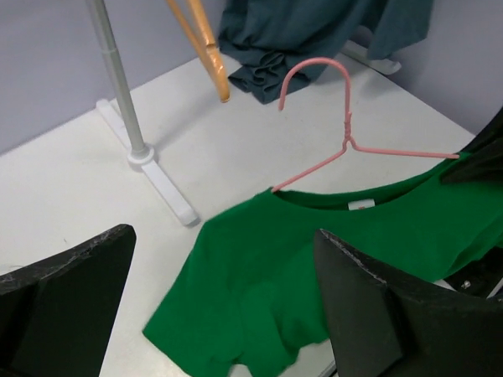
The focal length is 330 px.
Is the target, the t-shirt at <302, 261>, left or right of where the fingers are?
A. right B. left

A. right

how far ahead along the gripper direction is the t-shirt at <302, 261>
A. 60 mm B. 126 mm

B. 126 mm

